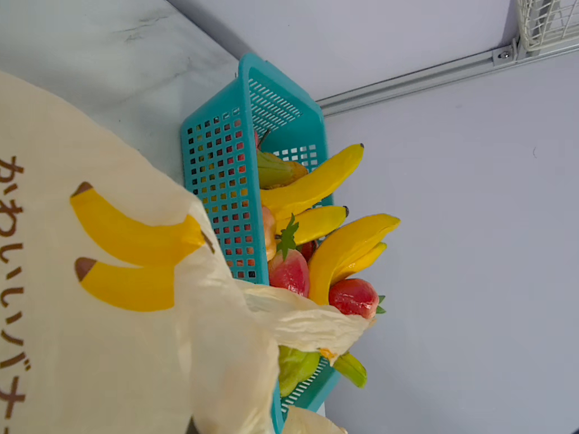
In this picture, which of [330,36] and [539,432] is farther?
[539,432]

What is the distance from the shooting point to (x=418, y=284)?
786mm

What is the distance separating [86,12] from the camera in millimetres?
307

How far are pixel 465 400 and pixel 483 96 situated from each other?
51.2 centimetres

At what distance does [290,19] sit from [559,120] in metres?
0.484

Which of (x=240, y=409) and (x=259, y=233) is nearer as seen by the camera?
(x=240, y=409)

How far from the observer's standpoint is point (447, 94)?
0.786 metres

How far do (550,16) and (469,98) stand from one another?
0.179m

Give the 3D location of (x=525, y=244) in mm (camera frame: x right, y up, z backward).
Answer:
(387, -44, -732)

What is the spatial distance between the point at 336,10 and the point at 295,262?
345 millimetres

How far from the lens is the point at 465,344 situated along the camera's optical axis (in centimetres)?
75.4

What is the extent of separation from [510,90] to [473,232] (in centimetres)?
23.8

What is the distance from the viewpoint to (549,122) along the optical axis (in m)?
0.731

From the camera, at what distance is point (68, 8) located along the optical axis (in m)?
0.290

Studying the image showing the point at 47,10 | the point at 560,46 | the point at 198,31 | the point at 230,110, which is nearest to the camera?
the point at 47,10

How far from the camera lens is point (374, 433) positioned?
31.54 inches

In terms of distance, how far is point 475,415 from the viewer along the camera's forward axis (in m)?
0.743

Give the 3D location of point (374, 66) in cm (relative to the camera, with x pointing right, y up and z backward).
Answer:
(14.4, 25.5, -73.3)

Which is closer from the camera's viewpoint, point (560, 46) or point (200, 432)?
point (200, 432)

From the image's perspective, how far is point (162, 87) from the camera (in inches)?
15.62

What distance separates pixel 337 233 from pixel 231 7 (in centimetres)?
30.5

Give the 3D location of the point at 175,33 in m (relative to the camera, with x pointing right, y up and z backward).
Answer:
(-0.136, 0.202, -0.428)

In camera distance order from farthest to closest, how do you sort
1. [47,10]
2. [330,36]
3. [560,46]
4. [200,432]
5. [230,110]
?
[560,46] > [330,36] > [230,110] > [47,10] > [200,432]
